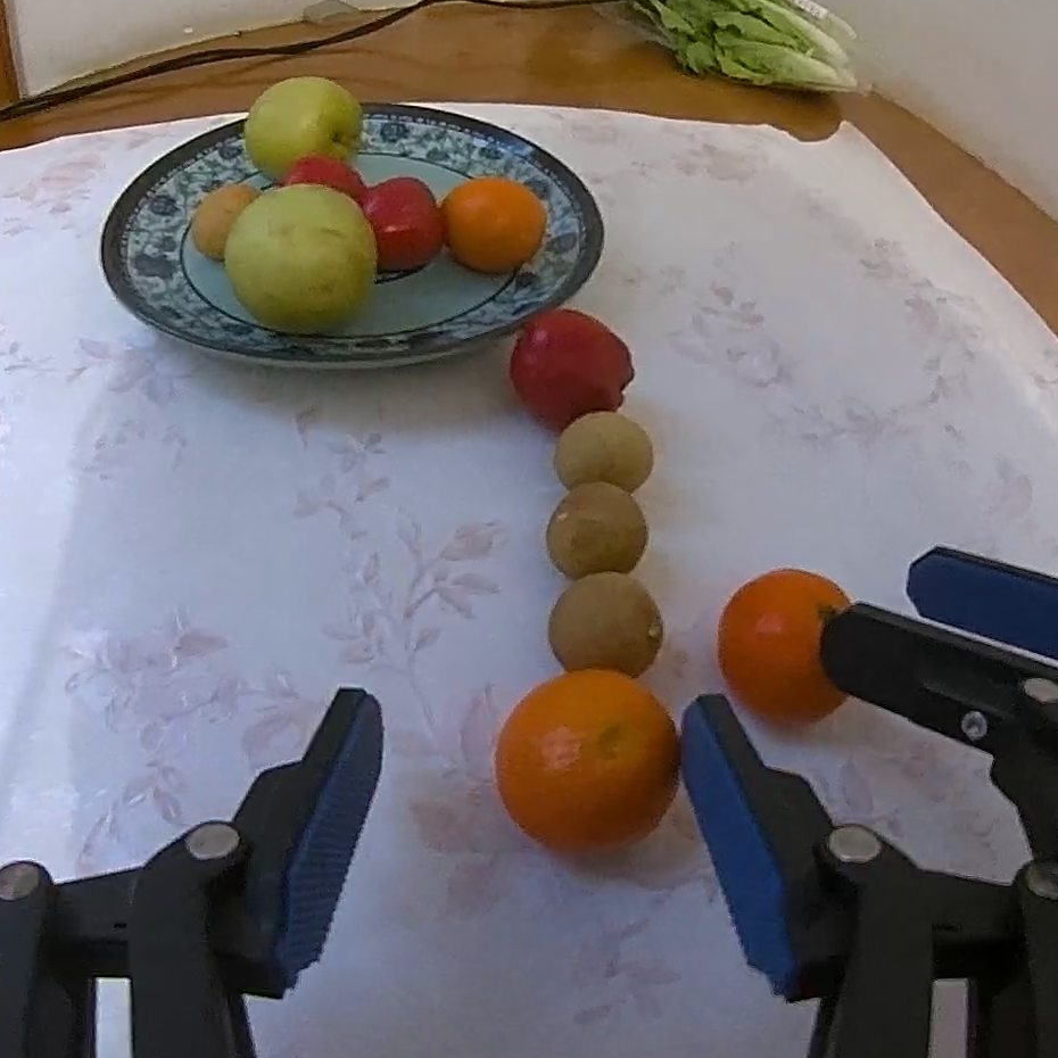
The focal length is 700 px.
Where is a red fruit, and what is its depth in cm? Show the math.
Location: (570, 365)
Edges: (512, 387), (624, 344)
Apparent size = sqrt((624 - 512)^2 + (387 - 344)^2) = 120 px
Physical size ≈ 3.2 cm
Distance = focal length * physical size / apparent size = 700 * 3.2 / 120 = 18.7 cm
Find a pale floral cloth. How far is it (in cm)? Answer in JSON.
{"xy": [101, 547], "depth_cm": 14.9}
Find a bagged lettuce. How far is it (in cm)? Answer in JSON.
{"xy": [738, 30], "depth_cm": 43.0}
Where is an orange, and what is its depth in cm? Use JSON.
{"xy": [587, 758], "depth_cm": 11.3}
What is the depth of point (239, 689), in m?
0.138
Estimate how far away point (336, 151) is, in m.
0.227
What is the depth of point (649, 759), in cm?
11.5
